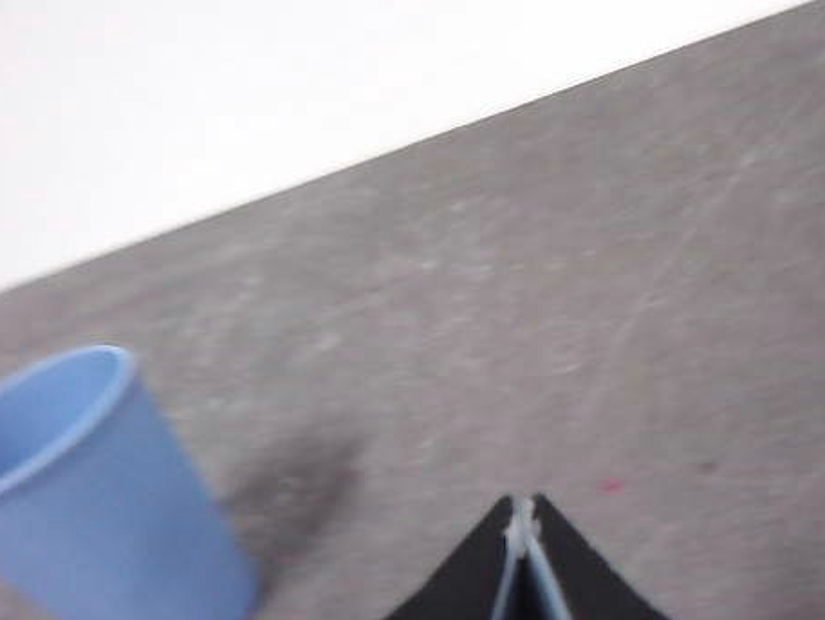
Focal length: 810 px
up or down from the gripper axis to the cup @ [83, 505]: Down.
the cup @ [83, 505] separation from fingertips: 18.3 centimetres.
